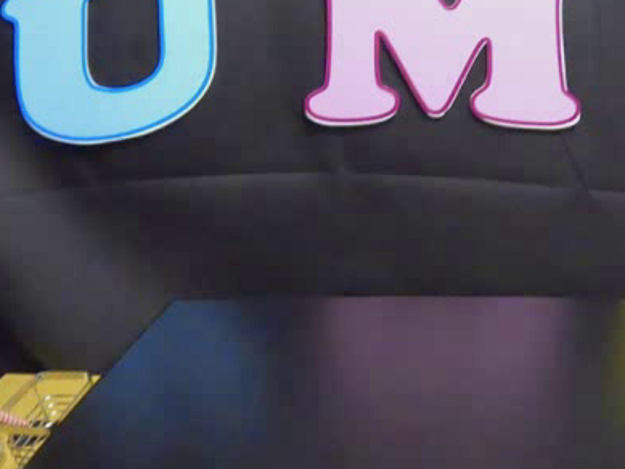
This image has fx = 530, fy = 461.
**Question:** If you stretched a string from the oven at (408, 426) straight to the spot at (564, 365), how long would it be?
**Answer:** 9.2 cm

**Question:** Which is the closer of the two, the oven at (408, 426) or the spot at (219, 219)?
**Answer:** the oven at (408, 426)

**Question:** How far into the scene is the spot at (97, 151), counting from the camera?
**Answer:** 63.4 cm

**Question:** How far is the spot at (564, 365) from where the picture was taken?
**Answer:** 22.5 cm

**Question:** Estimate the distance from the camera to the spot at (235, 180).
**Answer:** 64.4 cm

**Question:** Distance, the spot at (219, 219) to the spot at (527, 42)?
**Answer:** 47.0 cm

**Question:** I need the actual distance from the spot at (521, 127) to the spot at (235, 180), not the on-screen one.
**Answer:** 36.3 cm

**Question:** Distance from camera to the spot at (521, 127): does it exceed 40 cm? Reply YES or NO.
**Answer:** YES

